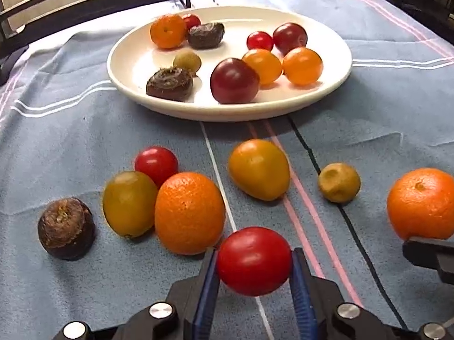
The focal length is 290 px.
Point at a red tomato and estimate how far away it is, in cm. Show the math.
Location: (253, 261)
Endpoints: (217, 256), (290, 265)
Apparent size = sqrt((290 - 217)^2 + (265 - 256)^2) = 74 px
Physical size: about 2.9 cm
Distance = focal length * physical size / apparent size = 290 * 2.9 / 74 = 11.4 cm
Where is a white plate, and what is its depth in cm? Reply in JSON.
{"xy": [134, 59], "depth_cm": 27.8}
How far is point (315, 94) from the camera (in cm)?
21.0
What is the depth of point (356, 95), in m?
0.271
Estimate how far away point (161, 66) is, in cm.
28.7
